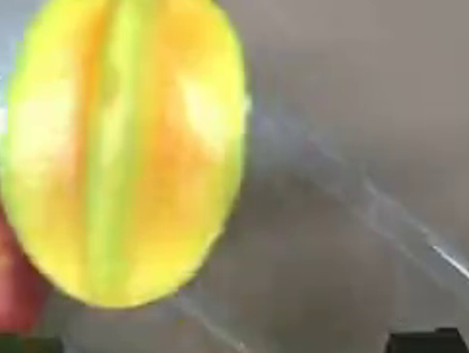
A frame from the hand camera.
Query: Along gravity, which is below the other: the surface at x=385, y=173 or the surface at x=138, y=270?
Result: The surface at x=385, y=173
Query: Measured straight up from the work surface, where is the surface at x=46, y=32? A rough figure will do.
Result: 0.20 metres
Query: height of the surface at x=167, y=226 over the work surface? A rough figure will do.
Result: 0.21 metres
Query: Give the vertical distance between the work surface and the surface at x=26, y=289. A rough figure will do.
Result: 0.15 metres
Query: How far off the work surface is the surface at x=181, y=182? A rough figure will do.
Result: 0.21 metres
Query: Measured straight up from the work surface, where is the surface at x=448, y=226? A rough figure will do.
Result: 0.00 metres
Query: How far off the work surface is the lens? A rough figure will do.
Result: 0.42 metres
